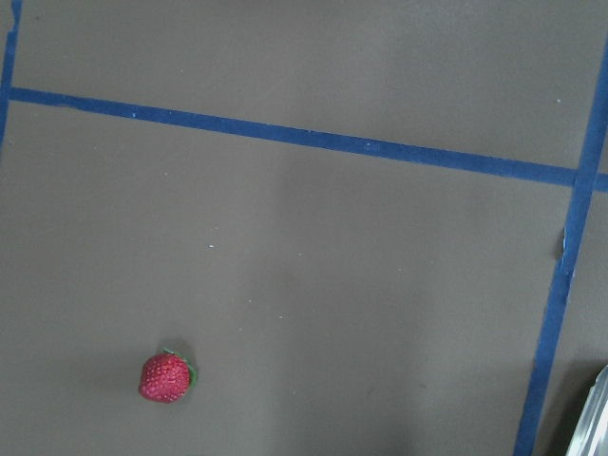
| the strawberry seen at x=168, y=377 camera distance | 10.9 in |
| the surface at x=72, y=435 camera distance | 12.8 in |
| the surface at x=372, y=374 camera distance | 10.8 in |
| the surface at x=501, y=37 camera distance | 9.8 in |
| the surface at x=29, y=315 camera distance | 13.0 in |
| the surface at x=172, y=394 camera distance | 11.0 in |
